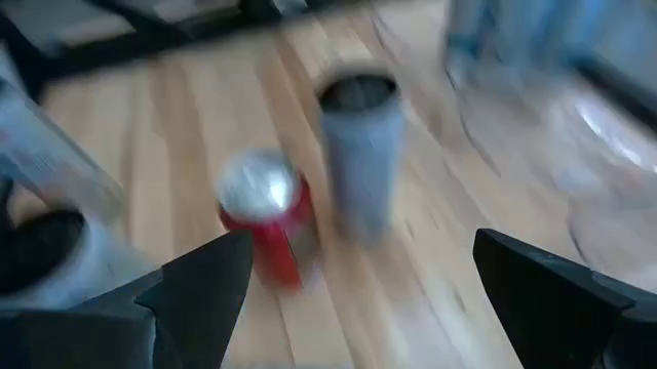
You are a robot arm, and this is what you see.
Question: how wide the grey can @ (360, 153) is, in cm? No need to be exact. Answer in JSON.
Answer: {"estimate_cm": 5}

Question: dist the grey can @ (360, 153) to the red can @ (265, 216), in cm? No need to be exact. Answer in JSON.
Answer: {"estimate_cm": 7}

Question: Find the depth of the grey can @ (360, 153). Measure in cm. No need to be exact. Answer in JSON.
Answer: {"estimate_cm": 22}

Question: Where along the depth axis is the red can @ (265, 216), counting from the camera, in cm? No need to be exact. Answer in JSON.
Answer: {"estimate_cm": 21}

